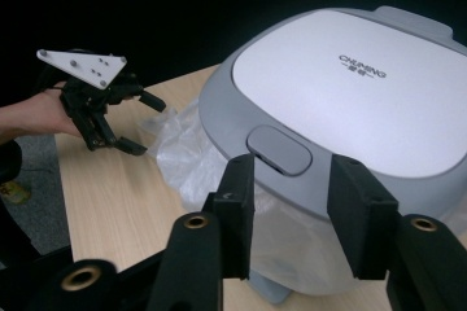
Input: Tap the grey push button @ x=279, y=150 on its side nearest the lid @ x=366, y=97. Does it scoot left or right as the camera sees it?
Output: left
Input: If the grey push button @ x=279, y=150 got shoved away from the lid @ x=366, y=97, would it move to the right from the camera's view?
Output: no
